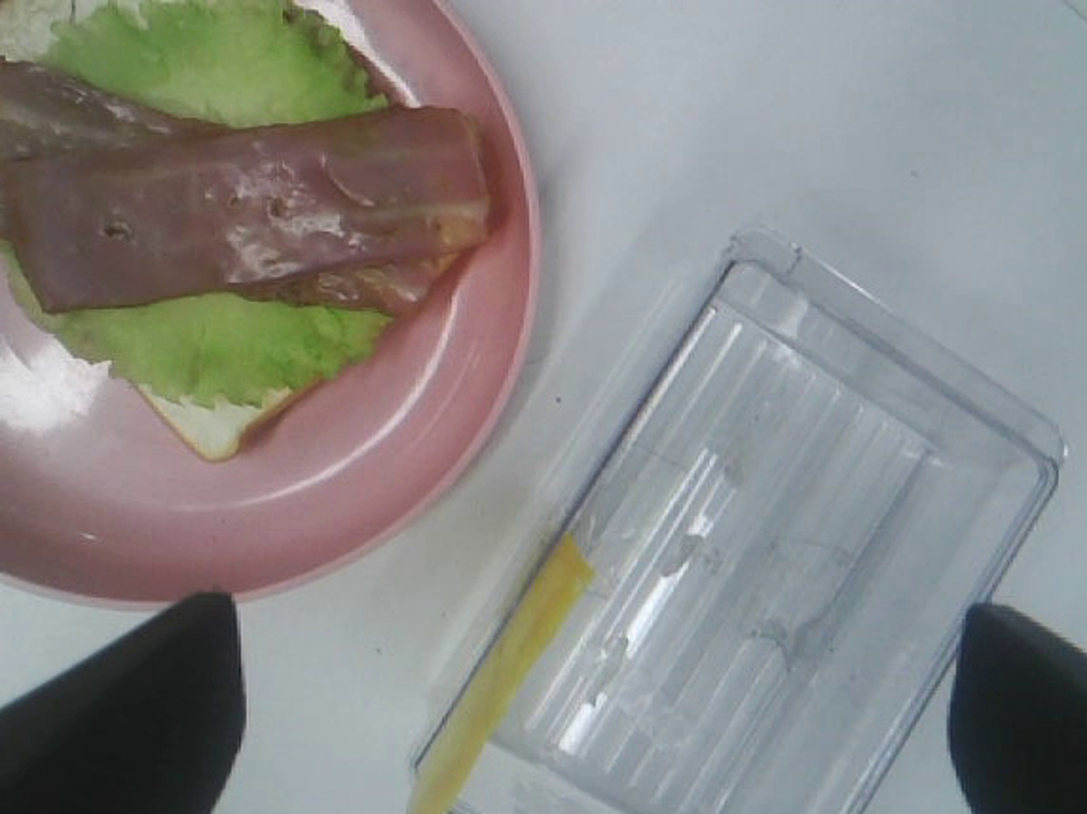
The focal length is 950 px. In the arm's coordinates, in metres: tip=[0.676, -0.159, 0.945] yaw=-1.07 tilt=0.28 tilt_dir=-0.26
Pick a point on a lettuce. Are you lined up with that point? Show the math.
Lettuce: pixel (234, 61)
Where the gripper would land: (485, 433)
Offset right in the image ~ -0.067 m
Offset up in the image ~ 0.105 m
Image right, in the arm's axes = (cos(yaw), sin(yaw)) = (cos(-1.07), sin(-1.07)) = (0.480, -0.877)
Image up, in the arm's axes = (-sin(yaw), cos(yaw)) = (0.877, 0.480)
Move = offset right * image right + offset up * image up = -0.067 * (0.480, -0.877) + 0.105 * (0.877, 0.480) = (0.060, 0.109) m
Target = tip + move = (0.676, -0.159) + (0.060, 0.109) = (0.736, -0.050) m
Distance to move = sqrt(0.060**2 + 0.109**2) = 0.124 m
Lined up (within 0.02 m)? 0.124 >= 0.02, so no
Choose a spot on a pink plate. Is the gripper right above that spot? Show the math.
Pink plate: pixel (116, 517)
Where the gripper would land: (485, 433)
Offset right in the image ~ -0.108 m
Offset up in the image ~ -0.026 m
Image right, in the arm's axes = (cos(yaw), sin(yaw)) = (cos(-1.07), sin(-1.07)) = (0.480, -0.877)
Image up, in the arm's axes = (-sin(yaw), cos(yaw)) = (0.877, 0.480)
Move = offset right * image right + offset up * image up = -0.108 * (0.480, -0.877) + (-0.026) * (0.877, 0.480) = (-0.075, 0.082) m
Target = tip + move = (0.676, -0.159) + (-0.075, 0.082) = (0.601, -0.077) m
Distance to move = sqrt((-0.075)**2 + 0.082**2) = 0.111 m
Lined up (within 0.02 m)? 0.111 >= 0.02, so no
